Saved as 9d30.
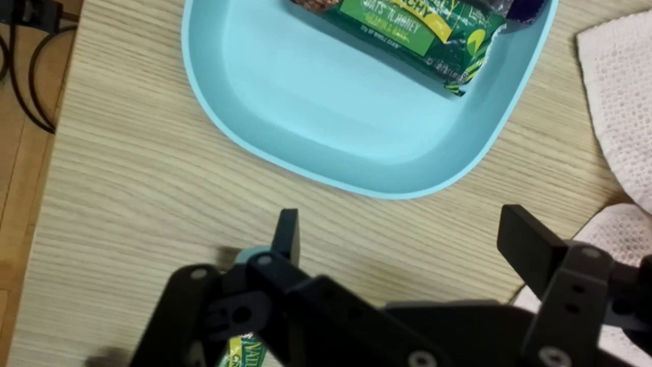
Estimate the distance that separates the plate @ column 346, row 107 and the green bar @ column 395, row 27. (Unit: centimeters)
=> 5.6 cm
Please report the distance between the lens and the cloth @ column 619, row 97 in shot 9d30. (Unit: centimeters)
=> 25.0 cm
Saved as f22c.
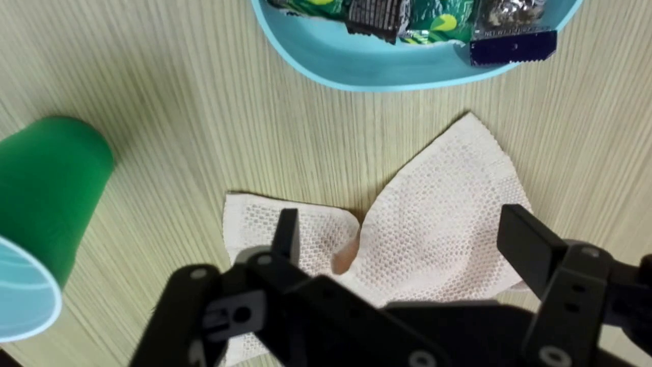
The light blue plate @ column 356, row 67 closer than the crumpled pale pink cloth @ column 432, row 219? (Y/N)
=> Y
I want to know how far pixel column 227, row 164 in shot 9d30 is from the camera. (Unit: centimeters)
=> 23.6 cm
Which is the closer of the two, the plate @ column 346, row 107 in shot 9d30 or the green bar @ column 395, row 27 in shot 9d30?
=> The green bar
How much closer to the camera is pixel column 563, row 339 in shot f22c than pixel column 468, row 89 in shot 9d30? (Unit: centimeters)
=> 16.6 cm
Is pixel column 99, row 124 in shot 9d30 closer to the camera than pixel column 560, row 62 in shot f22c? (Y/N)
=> Y
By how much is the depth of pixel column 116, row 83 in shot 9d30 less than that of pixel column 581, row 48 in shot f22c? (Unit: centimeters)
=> 3.3 cm
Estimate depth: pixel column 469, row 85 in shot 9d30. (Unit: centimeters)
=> 23.9 cm
